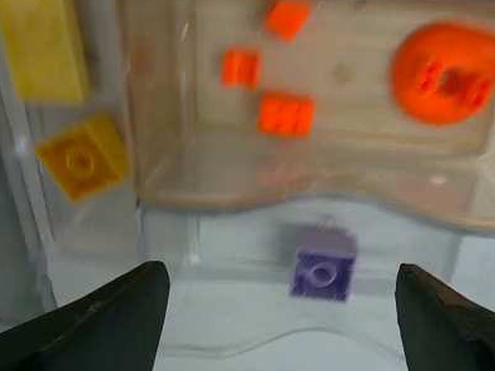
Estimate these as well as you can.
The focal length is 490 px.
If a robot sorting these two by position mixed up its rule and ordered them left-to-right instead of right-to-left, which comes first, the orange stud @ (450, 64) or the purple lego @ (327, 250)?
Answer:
The purple lego.
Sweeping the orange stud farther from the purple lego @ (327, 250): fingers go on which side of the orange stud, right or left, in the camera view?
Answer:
Left.
